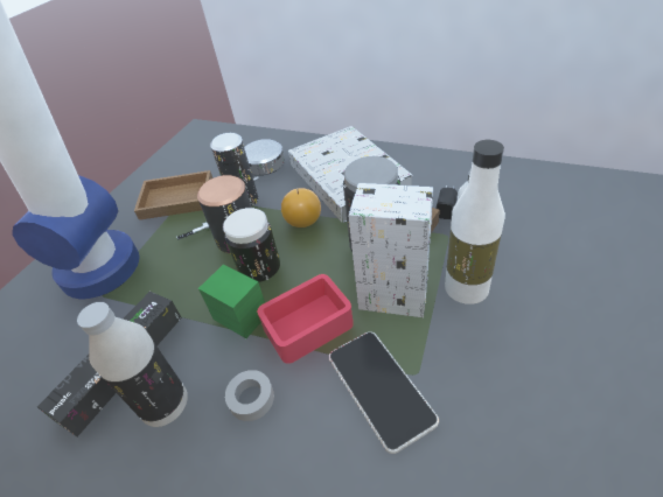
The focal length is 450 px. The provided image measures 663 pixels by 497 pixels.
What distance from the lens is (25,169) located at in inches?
21.45

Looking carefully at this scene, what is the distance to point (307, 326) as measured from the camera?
2.008 feet

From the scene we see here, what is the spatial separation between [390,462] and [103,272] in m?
0.499

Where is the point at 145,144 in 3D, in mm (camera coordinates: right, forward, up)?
(-942, 2224, 528)

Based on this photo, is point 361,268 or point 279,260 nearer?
point 361,268

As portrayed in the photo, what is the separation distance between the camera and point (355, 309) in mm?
627

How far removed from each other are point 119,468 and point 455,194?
0.598 meters

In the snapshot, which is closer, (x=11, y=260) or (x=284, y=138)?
(x=284, y=138)

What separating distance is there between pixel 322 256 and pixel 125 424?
1.150 feet

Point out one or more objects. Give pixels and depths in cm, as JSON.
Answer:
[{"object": "can", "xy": [234, 161], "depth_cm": 73.1}, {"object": "block", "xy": [234, 300], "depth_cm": 57.0}, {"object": "bottle", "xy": [132, 365], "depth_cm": 45.3}]

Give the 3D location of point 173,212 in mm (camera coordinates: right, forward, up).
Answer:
(-293, 818, 66)

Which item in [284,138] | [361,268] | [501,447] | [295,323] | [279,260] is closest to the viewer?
[501,447]

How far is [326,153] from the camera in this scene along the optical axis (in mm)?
845

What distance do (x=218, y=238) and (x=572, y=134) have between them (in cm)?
74.9

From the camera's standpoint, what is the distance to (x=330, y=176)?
0.792m

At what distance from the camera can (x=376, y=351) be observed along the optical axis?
0.568 m

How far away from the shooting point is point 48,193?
22.74 inches

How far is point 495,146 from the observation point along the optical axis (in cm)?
47.0
